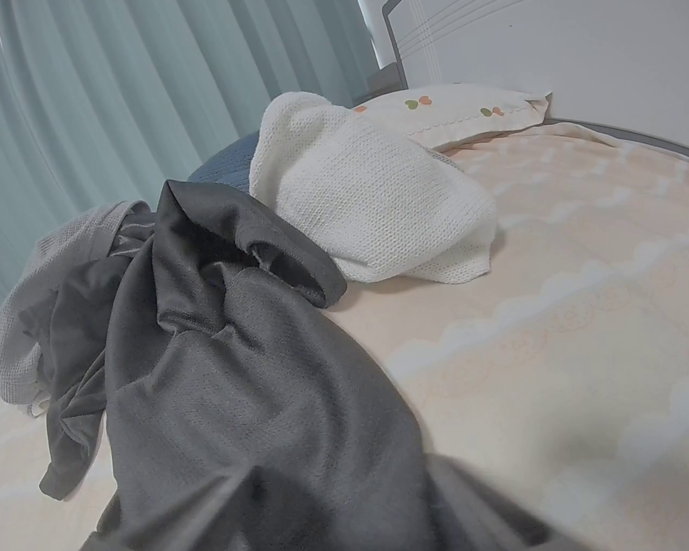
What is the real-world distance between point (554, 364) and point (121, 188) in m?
1.69

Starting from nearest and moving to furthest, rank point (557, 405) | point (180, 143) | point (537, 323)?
point (557, 405) → point (537, 323) → point (180, 143)

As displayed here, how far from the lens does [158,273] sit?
153 millimetres

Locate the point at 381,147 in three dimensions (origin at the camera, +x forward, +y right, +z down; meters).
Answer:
(0.150, 0.021, -0.070)

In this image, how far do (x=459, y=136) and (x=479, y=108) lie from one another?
0.256ft

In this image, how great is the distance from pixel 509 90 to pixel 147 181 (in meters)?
1.48

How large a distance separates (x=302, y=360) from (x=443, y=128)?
457 mm

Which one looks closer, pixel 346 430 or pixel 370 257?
pixel 346 430

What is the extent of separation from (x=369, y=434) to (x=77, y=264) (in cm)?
28.5

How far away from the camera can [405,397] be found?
0.328 feet

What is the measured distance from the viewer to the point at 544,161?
301 millimetres

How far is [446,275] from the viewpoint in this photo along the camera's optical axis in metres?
0.15

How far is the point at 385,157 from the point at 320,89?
1.35m

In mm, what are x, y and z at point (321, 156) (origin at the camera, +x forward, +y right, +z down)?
(151, -12, -65)

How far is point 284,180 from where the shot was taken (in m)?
0.16

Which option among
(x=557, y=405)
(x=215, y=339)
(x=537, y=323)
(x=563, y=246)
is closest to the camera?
(x=557, y=405)

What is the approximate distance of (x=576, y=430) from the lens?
66 mm

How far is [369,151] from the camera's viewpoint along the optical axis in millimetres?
149

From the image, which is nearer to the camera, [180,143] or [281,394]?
[281,394]

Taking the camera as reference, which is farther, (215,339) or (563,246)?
(563,246)

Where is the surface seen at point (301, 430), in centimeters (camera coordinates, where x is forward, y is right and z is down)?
(8.2, -1.4, 5.0)

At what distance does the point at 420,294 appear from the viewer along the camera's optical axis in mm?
152

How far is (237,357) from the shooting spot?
0.384 feet
